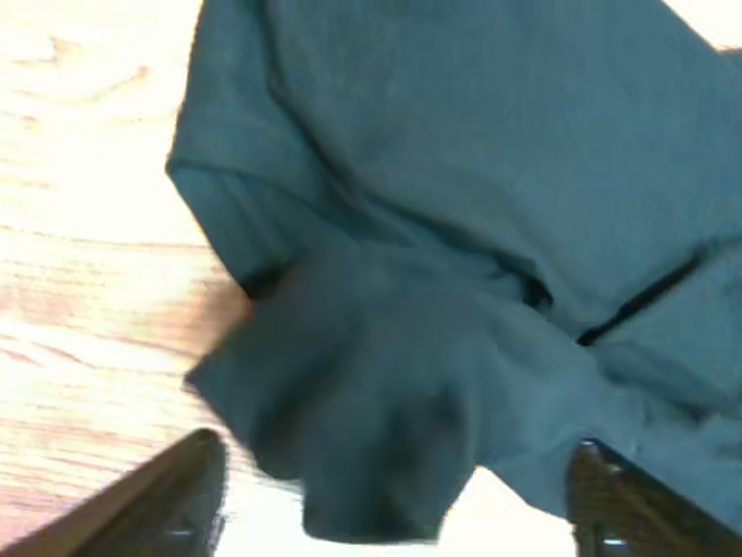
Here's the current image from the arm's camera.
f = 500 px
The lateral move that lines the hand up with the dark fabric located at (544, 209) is 7.5 centimeters to the right.
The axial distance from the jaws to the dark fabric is 17.9 centimeters.
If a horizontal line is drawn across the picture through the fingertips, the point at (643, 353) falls above it.
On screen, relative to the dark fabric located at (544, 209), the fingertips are lower.
